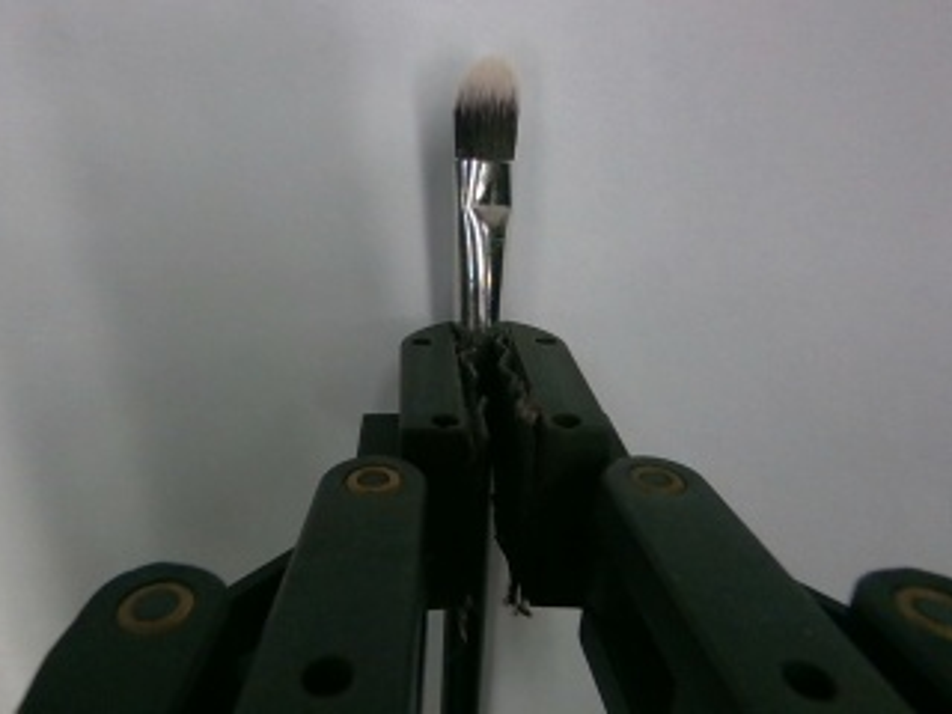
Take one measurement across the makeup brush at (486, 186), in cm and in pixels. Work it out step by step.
Actual span ≈ 4.0 cm
Endpoints: (486, 60), (486, 328)
Span in the image = 328 - 60 = 268 px
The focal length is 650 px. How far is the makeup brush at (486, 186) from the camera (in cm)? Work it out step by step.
Depth = focal length × actual span / span in the image = 650 × 4.0 / 268 = 9.7 cm
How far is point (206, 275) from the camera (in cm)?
10.8
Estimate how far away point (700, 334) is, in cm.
10.8
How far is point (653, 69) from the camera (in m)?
0.10
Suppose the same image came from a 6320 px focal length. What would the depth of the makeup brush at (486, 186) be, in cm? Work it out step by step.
Depth = focal length × actual span / span in the image = 6320 × 4.0 / 268 = 94.3 cm
